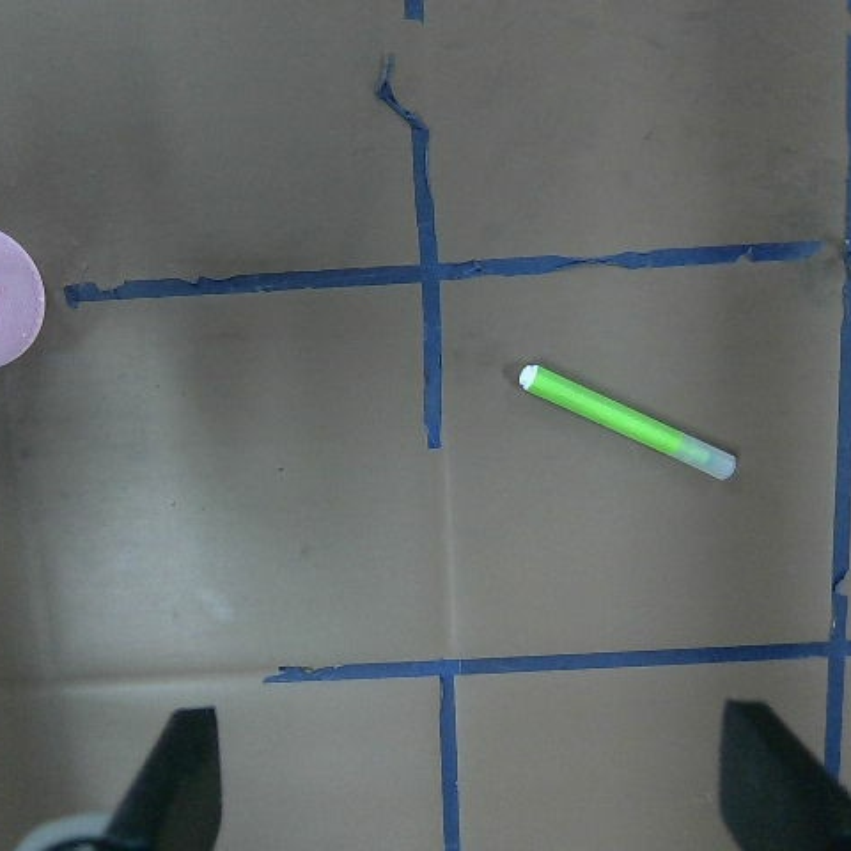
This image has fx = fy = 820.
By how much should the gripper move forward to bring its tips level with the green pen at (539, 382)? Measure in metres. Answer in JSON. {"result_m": 0.309}
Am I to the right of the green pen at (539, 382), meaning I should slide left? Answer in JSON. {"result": false}
